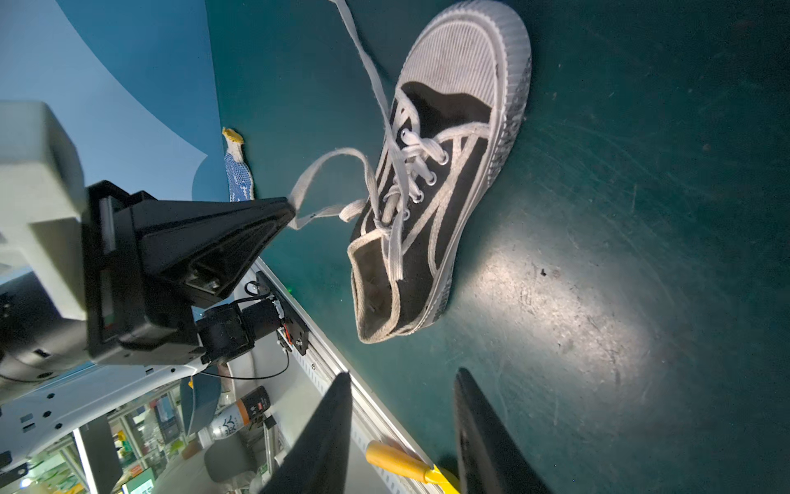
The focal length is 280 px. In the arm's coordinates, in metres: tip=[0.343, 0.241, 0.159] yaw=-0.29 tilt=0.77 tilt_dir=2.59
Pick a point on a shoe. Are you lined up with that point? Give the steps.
Shoe: at (462, 88)
Where the gripper would land if lowered vertically: (536, 255)
Error right in the image ≈ -0.043 m
Error up in the image ≈ 0.101 m
Image right, in the arm's axes = (cos(yaw), sin(yaw)) = (cos(-0.29), sin(-0.29)) = (0.958, -0.286)
Image up, in the arm's axes = (-sin(yaw), cos(yaw)) = (0.286, 0.958)
Move = error right × image right + error up × image up = -0.043 × (0.958, -0.286) + 0.101 × (0.286, 0.958) = (-0.012, 0.109) m
Target = tip + move = (0.343, 0.241) + (-0.012, 0.109) = (0.331, 0.350) m
Distance to move = √((-0.012)² + 0.109²) = 0.110 m
Lined up (within 0.02 m)? 0.110 ≥ 0.02, so no
